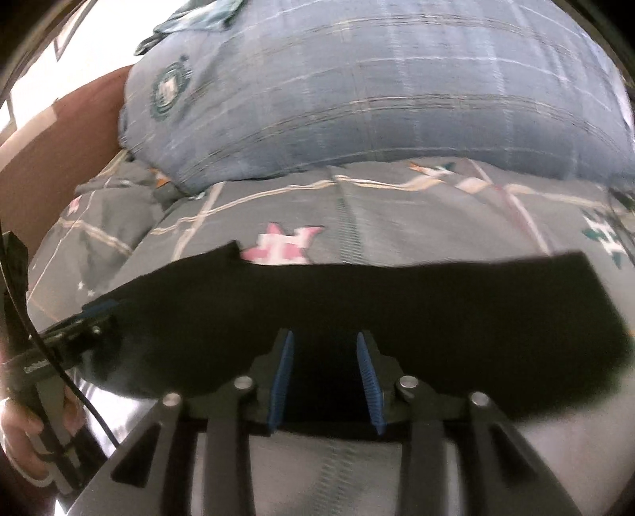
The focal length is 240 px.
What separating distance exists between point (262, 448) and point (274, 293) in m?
0.111

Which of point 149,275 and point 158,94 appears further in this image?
point 158,94

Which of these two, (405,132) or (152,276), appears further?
(405,132)

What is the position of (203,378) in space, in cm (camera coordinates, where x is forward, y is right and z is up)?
(14.4, -8.3, -7.3)

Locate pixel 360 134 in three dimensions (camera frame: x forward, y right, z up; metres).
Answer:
(0.345, 0.060, 0.223)

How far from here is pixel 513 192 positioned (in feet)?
0.692

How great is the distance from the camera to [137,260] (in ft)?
1.118

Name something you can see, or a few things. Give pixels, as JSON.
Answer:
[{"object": "brown headboard", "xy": [60, 151]}]

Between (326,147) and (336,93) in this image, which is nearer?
(336,93)

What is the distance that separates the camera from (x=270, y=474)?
112 mm

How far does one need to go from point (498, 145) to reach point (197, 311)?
46.6cm

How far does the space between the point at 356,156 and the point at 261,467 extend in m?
0.421

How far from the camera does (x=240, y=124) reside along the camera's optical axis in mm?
371

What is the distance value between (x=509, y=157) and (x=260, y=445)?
0.489 metres

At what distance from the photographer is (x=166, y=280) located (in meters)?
0.218

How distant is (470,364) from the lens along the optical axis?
0.110 m

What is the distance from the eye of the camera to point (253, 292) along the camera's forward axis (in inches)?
7.15

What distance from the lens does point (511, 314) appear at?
0.119m
